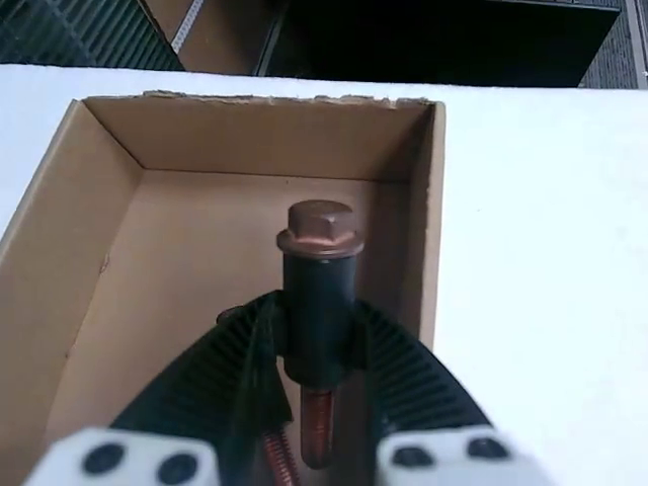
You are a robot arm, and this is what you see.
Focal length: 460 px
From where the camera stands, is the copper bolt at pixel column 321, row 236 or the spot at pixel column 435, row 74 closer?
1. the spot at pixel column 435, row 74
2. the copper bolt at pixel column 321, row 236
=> 2
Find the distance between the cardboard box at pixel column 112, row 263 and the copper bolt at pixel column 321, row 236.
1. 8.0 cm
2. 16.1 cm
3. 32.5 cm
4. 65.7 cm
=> 2
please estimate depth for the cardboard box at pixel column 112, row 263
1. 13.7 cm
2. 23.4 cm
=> 2
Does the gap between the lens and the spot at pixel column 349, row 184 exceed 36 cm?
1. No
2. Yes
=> 1
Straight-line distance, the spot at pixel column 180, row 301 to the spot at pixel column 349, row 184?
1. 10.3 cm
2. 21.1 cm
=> 1
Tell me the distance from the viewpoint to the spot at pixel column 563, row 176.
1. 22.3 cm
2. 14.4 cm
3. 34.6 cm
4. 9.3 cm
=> 1
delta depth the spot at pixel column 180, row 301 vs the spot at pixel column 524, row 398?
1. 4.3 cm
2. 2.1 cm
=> 1
